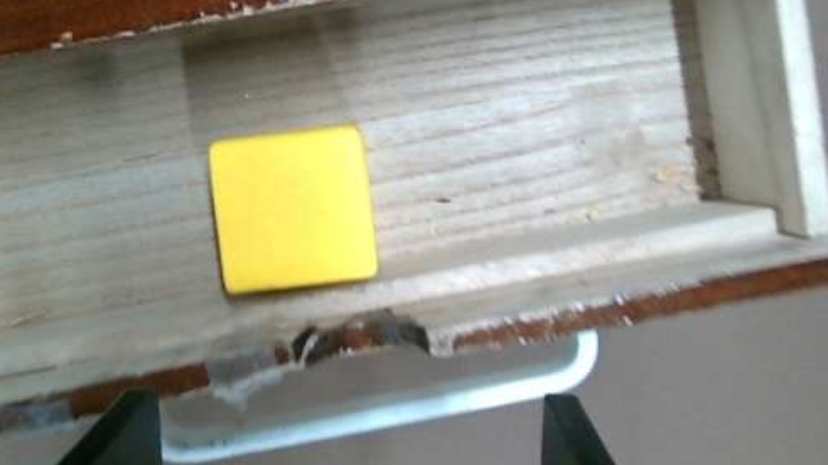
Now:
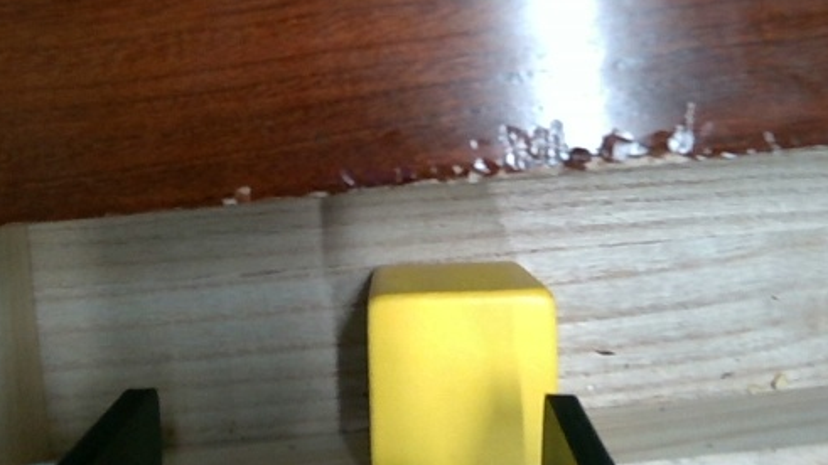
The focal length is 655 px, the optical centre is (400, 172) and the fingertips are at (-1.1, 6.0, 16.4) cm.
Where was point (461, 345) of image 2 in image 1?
[287, 175]
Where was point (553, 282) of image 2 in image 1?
[393, 143]
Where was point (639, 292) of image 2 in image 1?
[468, 146]
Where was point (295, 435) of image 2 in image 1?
[184, 293]
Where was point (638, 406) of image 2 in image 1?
[474, 243]
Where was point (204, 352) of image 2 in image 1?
[99, 231]
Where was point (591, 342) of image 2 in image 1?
[430, 193]
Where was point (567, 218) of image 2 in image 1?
[399, 88]
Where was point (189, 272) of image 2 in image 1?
[79, 162]
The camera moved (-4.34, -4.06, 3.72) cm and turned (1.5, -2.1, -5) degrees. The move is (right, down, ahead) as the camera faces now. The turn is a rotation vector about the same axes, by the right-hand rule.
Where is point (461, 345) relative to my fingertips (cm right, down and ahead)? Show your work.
Match in image 1: (287, 175)
Lens distortion: small
Corrected for the turn = (287, 175) rotated by (-1.5, 2.1, 5) degrees = (311, 183)
Shift in y = 183 - 345 = -162 px
Pixels from centre = 183 - 172 = 11 px
Depth = (focal length * move down - pixels from centre * move ahead) / shift = (655 * (-4.06) - 11 * 3.72) / (-162) = (-2659.3 - 40.92) / (-162) = -2700.22 / (-162) = 16.7 cm
Right of the camera = (x - centre x) * depth / focal length = (461 - 400) * 16.7 / 655 = 1.6 cm
Down from the camera = (y - centre y) * depth / focal length = (345 - 172) * 16.7 / 655 = 4.4 cm
From the fingertips = (right, down, depth) - fingertips = (1.6, 4.4, 16.7) - (-1.1, 6.0, 16.4) = (2.7, -1.6, 0.3) cm
Would closing now pinch that exact spot? maybe
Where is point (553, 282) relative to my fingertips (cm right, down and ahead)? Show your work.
Match in image 1: (393, 143)
Lens distortion: small
Corrected for the turn = (393, 143) rotated by (-1.5, 2.1, 5) degrees = (419, 161)
Shift in x = 419 - 553 = -134 px
Pixels from centre = 419 - 400 = 19 px
Depth = (focal length * move right - pixels from centre * move ahead) / shift = (655 * (-4.34) - 19 * 3.72) / (-134) = (-2842.7 - 70.68) / (-134) = -2913.38 / (-134) = 21.7 cm
Right of the camera = (x - centre x) * depth / focal length = (553 - 400) * 21.7 / 655 = 5.1 cm
Down from the camera = (y - centre y) * depth / focal length = (282 - 172) * 21.7 / 655 = 3.6 cm
From the fingertips = (right, down, depth) - fingertips = (5.1, 3.6, 21.7) - (-1.1, 6.0, 16.4) = (6.2, -2.4, 5.3) cm
Would closing now pinch that exact spot? no
